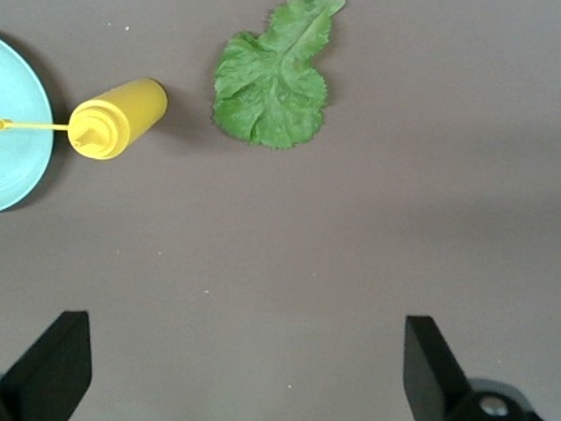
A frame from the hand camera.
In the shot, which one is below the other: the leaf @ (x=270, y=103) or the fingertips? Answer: The fingertips appear below the leaf @ (x=270, y=103) in the shot.
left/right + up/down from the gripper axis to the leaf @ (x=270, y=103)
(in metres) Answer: Move the gripper 0.002 m left and 0.045 m up.
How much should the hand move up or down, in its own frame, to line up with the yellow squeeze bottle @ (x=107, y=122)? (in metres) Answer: The gripper should go 0.039 m up.
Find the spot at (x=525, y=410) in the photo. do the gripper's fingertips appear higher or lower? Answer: The gripper's fingertips are higher in the photo.
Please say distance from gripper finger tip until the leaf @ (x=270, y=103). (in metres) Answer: The gap is 0.383 m.
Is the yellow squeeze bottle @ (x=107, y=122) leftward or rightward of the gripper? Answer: Confirmed: left.
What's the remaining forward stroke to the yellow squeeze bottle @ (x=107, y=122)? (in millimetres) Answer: Roughly 244 mm ahead of the tips.
